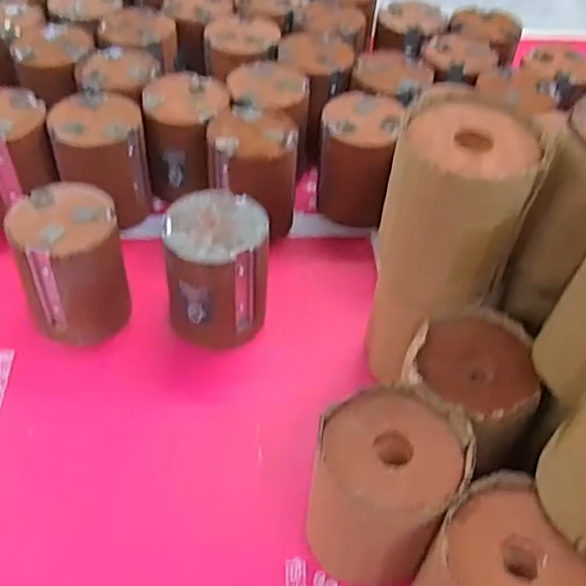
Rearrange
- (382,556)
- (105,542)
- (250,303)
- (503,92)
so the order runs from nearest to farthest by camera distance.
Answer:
(382,556) → (105,542) → (250,303) → (503,92)

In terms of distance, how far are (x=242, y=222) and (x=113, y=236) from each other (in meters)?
0.095

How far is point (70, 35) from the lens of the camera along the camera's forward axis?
0.671 m

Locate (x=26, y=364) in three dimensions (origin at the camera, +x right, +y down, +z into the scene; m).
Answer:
(-0.209, 0.056, 0.515)

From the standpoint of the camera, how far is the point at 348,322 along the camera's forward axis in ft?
1.816

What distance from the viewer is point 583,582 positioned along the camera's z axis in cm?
32.2

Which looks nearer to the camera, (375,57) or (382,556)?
(382,556)

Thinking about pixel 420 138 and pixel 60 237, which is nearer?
pixel 420 138

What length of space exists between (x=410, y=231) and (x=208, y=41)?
0.389 meters

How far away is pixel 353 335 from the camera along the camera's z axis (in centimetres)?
54.5

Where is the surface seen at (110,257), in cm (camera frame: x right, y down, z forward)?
(-13.5, -2.6, 49.3)

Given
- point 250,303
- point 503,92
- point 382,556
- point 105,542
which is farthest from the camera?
point 503,92

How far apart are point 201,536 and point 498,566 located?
205mm

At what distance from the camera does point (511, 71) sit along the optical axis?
2.164ft

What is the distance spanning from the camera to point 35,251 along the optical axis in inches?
18.45

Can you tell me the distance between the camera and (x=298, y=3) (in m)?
0.742

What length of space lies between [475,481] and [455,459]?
0.016 metres

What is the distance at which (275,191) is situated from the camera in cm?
58.2

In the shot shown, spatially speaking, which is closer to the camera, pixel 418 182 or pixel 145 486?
pixel 418 182

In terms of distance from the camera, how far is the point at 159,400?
510mm

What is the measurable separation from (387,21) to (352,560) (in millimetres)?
579

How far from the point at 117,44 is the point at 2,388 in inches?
14.33

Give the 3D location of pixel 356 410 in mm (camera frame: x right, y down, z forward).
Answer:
(37, 69, 382)
